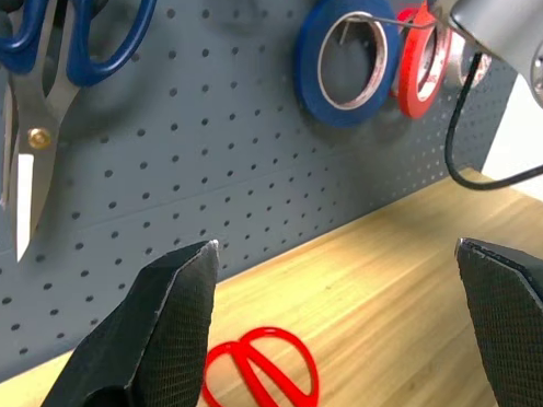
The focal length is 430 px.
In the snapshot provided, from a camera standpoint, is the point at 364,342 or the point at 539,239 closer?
the point at 364,342

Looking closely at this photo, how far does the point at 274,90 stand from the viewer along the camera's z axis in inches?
13.80

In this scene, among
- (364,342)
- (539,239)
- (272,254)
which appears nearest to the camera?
(364,342)

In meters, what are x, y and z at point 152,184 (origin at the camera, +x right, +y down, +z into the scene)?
(-0.085, -0.014, 0.318)

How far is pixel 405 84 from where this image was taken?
0.39 m

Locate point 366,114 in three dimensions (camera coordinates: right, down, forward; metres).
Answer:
(0.089, -0.084, 0.406)

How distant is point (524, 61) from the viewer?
0.22 meters

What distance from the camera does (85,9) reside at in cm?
20.2

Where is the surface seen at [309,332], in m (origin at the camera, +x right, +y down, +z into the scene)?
(0.032, 0.108, 0.360)

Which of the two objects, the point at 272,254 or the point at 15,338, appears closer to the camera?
the point at 15,338

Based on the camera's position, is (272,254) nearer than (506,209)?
Yes

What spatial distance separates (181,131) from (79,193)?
0.08 m

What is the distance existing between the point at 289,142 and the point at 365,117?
0.257 ft

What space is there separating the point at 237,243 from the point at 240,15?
19.6 centimetres

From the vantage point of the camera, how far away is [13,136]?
219 millimetres

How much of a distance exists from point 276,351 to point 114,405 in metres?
0.29

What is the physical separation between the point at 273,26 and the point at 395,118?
0.21 meters

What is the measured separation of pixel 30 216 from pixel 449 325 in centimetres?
33.4

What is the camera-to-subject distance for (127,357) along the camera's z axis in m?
0.06

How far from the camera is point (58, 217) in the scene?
28.5 cm

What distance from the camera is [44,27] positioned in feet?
0.65

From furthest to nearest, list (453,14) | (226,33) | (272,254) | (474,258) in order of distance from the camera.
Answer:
(272,254), (226,33), (453,14), (474,258)

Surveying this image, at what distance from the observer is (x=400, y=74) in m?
0.38
